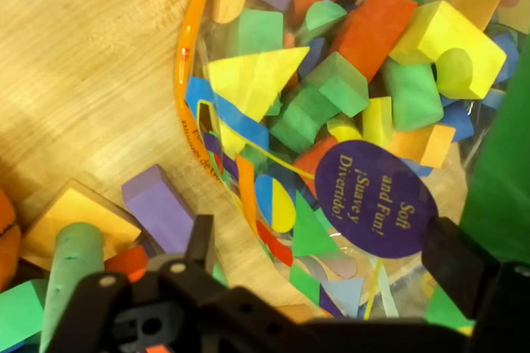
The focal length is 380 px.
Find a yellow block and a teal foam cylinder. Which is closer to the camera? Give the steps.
Yellow block: pixel (441, 39), depth: about 27.2 cm
Teal foam cylinder: pixel (408, 79), depth: about 30.7 cm
Depths: 27.2 < 30.7
Closer: yellow block
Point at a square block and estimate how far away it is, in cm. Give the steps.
Pixel: (11, 311)
Edge pixels: (8, 290), (30, 337)
Span in pixels = sqrt((30 - 8)^2 + (337 - 290)^2) = 52 px
Real span: about 3.8 cm
Distance = focal length * real span / span in pixels = 380 * 3.8 / 52 = 27.8 cm
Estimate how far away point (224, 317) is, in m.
0.087
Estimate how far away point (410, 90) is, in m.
0.308
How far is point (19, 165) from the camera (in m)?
0.316
